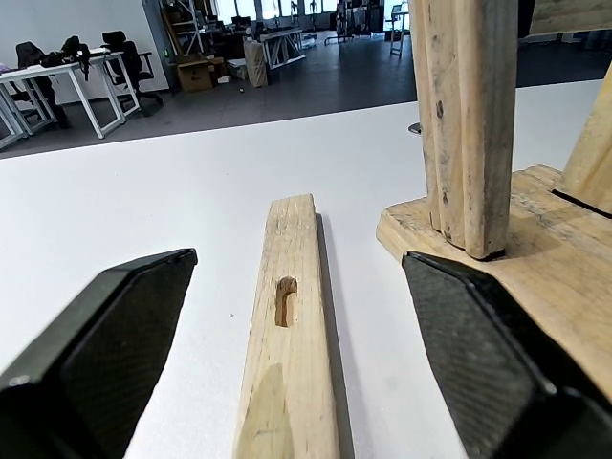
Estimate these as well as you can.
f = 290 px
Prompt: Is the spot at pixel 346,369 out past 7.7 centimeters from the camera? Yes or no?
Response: Yes.

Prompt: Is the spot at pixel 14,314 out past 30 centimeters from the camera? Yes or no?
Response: No.

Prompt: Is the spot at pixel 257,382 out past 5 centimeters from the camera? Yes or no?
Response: Yes.

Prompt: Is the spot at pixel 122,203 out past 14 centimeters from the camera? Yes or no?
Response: Yes.

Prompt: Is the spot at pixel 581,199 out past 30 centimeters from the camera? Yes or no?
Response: No.

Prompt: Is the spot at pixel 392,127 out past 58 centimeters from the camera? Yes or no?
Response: No.

